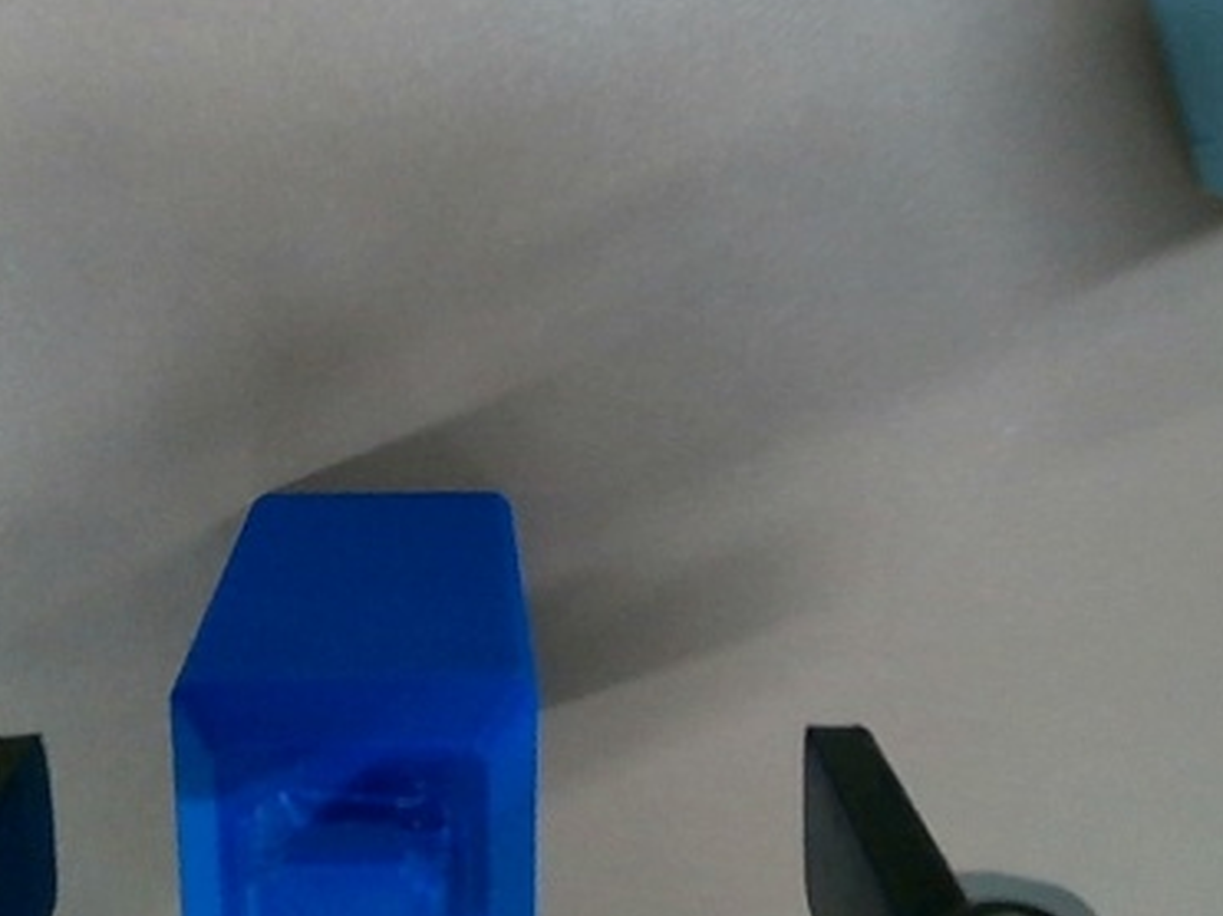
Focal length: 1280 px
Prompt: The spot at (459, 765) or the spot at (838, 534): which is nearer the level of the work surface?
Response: The spot at (838, 534) is lower.

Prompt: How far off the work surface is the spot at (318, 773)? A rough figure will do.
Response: Its height is 7 cm.

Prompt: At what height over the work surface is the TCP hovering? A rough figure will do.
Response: The tips are 7 cm up.

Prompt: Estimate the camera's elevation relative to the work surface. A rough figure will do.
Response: It's 22 cm up.

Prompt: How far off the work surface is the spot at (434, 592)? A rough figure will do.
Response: It's 4 cm up.

